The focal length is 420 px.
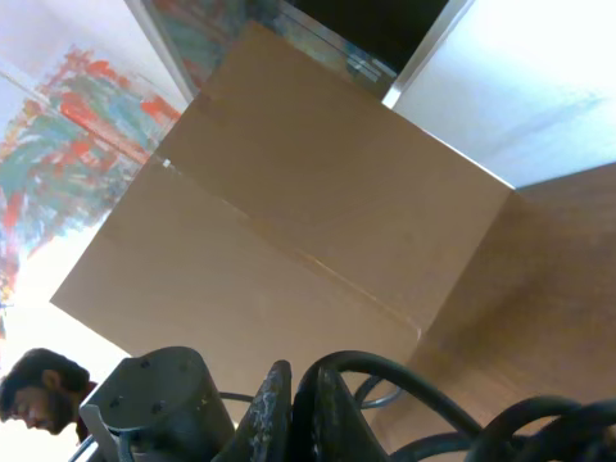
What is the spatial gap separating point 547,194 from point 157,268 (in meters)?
0.84

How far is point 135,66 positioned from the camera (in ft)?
7.60

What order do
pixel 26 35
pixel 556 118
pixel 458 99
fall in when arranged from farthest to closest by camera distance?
pixel 26 35 → pixel 458 99 → pixel 556 118

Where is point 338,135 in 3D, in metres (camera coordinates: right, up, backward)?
(0.071, 0.225, -0.981)

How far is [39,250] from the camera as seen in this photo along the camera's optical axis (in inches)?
91.82

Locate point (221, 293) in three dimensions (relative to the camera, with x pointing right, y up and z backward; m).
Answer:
(-0.195, -0.140, -0.940)

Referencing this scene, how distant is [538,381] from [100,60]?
266.4cm

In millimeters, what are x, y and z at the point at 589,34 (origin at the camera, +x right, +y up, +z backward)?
(358, 250, -521)

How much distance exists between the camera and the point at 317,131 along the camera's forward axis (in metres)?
0.98

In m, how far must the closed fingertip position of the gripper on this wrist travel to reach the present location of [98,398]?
0.18

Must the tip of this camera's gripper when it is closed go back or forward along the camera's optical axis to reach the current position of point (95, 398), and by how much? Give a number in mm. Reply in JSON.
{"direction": "forward", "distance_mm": 132}

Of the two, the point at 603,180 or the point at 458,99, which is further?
the point at 458,99

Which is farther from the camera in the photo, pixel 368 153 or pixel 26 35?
pixel 26 35

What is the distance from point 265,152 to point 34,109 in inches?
82.54

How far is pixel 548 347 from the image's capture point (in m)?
0.59

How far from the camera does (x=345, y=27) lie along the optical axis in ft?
3.18

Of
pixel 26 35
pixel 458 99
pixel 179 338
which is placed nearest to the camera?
pixel 458 99

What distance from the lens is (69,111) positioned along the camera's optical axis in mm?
2387

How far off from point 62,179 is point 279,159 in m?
1.93

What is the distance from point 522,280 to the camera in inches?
29.26

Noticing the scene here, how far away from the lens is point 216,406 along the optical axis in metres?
0.23

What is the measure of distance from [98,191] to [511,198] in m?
2.18

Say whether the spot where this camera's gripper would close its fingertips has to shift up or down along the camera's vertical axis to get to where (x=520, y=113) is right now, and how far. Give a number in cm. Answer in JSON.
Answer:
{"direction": "up", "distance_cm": 24.4}

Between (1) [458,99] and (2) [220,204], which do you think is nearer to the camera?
(1) [458,99]

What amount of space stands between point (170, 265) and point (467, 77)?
0.72 metres

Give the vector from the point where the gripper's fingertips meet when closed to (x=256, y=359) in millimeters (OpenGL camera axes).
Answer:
(-117, -254, -840)

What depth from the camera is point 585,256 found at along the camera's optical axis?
2.064ft
